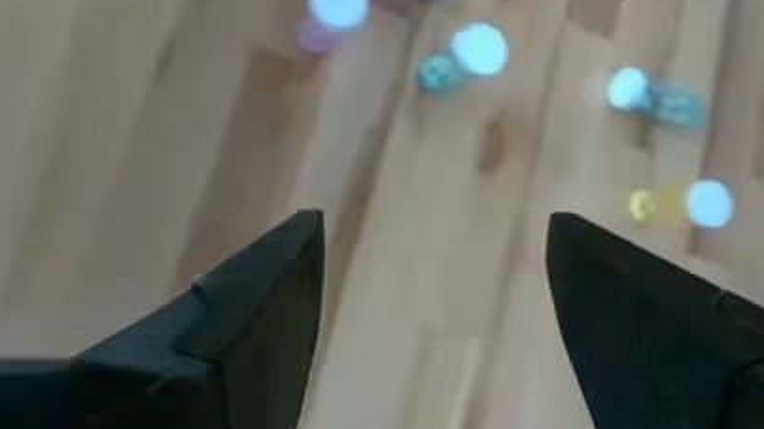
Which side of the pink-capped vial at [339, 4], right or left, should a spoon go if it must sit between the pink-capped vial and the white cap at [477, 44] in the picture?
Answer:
Right.
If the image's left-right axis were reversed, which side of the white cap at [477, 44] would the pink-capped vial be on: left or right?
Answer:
Right.
